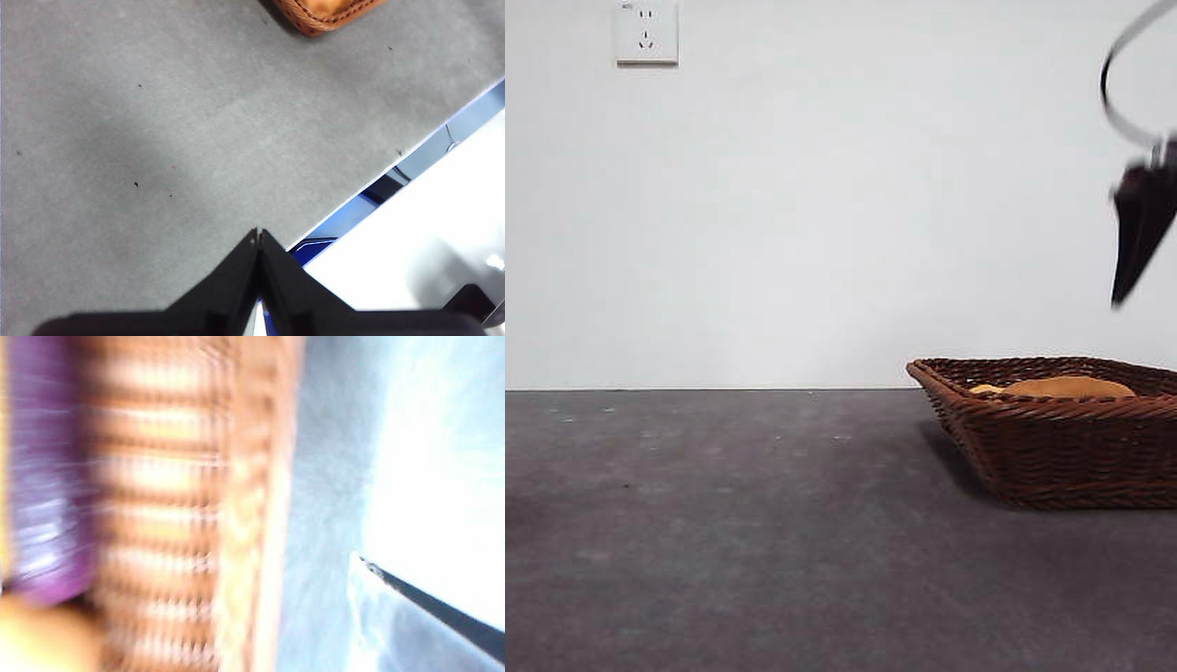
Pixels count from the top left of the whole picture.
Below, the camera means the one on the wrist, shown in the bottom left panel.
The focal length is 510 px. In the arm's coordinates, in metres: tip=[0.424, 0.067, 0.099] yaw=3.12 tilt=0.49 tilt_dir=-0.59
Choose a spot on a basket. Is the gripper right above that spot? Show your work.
Basket: at (177, 482)
Spot straight below the gripper: (261, 515)
Error right in the picture ≈ -0.035 m
Error up in the picture ≈ 0.011 m
Picture right, in the arm's axes = (cos(yaw), sin(yaw)) = (cos(3.12), sin(3.12)) = (-1.000, 0.022)
Picture up, in the arm's axes = (-sin(yaw), cos(yaw)) = (-0.022, -1.000)
Move = error right × picture right + error up × picture up = -0.035 × (-1.000, 0.022) + 0.011 × (-0.022, -1.000) = (0.035, -0.012) m
Goal = tip + move = (0.424, 0.067) + (0.035, -0.012) = (0.459, 0.055) m
Distance to move = √(0.035² + (-0.012)²) = 0.037 m
Lined up (within 0.02 m)? 0.037 ≥ 0.02, so no
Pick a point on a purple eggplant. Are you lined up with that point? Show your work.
Purple eggplant: at (48, 426)
Spot straight below the gripper: (261, 515)
Error right in the picture ≈ -0.072 m
Error up in the picture ≈ 0.034 m
Picture right, in the arm's axes = (cos(yaw), sin(yaw)) = (cos(3.12), sin(3.12)) = (-1.000, 0.022)
Picture up, in the arm's axes = (-sin(yaw), cos(yaw)) = (-0.022, -1.000)
Move = error right × picture right + error up × picture up = -0.072 × (-1.000, 0.022) + 0.034 × (-0.022, -1.000) = (0.071, -0.036) m
Goal = tip + move = (0.424, 0.067) + (0.071, -0.036) = (0.495, 0.031) m
Distance to move = √(0.071² + (-0.036)²) = 0.080 m
Lined up (within 0.02 m)? 0.080 ≥ 0.02, so no
